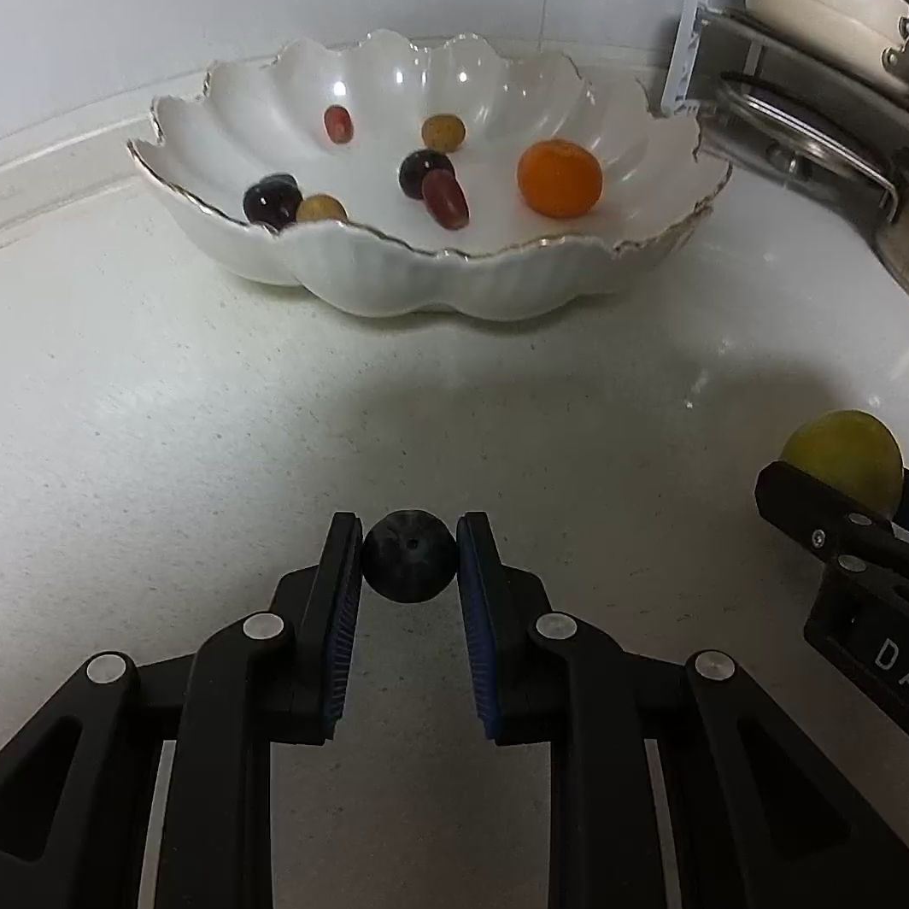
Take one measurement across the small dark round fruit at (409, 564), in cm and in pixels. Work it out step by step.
Actual size ≈ 2.2 cm
Endpoints: (409, 509), (409, 604)
Apparent size = 604 - 509 = 95 px
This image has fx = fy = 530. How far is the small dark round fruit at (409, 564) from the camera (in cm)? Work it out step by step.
Distance from the camera = focal length × actual size / apparent size = 530 × 2.2 / 95 = 12.3 cm
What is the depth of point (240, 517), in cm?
15.8
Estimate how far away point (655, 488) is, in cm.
16.7
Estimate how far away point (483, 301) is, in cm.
17.0
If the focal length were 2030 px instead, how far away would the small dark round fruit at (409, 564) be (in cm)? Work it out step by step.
Distance from the camera = focal length × actual size / apparent size = 2030 × 2.2 / 95 = 47.0 cm
